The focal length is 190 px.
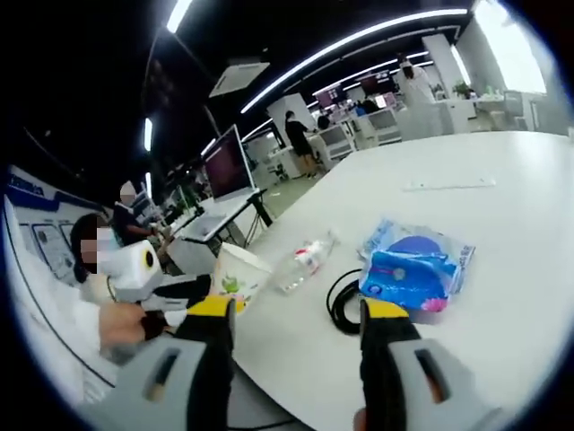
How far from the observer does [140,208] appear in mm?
3536

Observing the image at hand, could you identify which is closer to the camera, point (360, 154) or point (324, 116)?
point (360, 154)

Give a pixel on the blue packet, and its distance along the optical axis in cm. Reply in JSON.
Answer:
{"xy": [417, 260], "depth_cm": 22.1}

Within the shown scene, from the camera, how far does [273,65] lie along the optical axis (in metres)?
2.941

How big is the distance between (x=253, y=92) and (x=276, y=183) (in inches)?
101.16

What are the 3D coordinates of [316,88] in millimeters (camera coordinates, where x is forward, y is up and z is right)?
(4650, 3887, 621)

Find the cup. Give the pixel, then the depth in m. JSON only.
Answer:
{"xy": [238, 274], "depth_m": 0.202}

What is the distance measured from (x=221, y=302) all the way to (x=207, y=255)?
6.212ft

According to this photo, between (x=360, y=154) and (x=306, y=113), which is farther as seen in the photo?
(x=306, y=113)

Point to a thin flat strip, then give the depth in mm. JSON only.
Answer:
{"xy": [448, 184], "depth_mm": 386}

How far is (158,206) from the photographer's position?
154.86 inches

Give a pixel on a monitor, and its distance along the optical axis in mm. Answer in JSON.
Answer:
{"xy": [229, 166], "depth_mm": 655}

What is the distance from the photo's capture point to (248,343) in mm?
284

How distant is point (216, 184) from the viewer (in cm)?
77.6

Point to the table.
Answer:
(502, 162)

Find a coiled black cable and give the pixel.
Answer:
(343, 301)

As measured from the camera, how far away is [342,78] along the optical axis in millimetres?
4188

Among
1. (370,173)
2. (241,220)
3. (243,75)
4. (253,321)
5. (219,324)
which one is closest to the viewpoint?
(219,324)

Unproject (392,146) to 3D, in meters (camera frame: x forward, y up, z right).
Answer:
(0.888, 0.394, 0.535)

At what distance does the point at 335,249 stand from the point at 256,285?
25.0 cm

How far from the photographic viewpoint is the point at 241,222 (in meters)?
2.063

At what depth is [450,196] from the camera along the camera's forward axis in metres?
0.349

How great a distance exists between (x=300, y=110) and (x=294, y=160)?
1.988 metres
